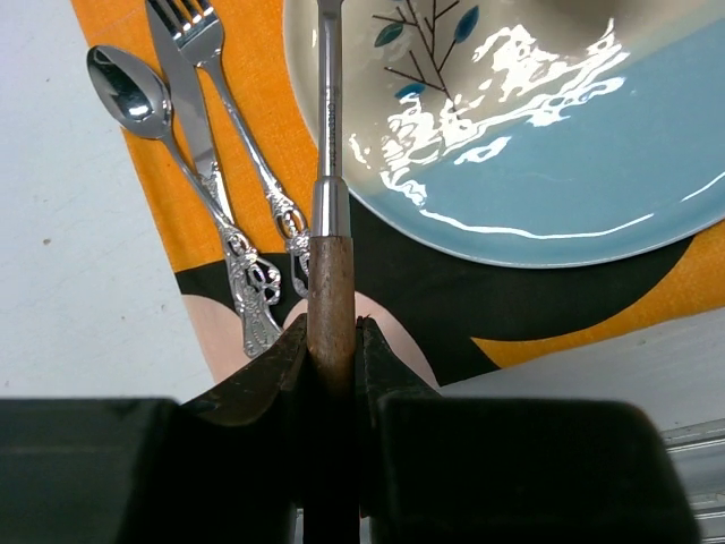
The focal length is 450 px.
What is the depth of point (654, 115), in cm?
15.5
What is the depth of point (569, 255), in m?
0.166
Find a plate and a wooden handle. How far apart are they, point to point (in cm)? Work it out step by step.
Plate: at (522, 133), depth ≈ 17.1 cm
Wooden handle: at (331, 299), depth ≈ 10.8 cm
Gap in the image plane ≈ 9.3 cm
Depth gap = 17.1 − 10.8 = 6.3 cm
Distance = √(gap in the image plane² + depth gap²) = √(9.3² + 6.3²) = 11.2 cm
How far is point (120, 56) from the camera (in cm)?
22.8
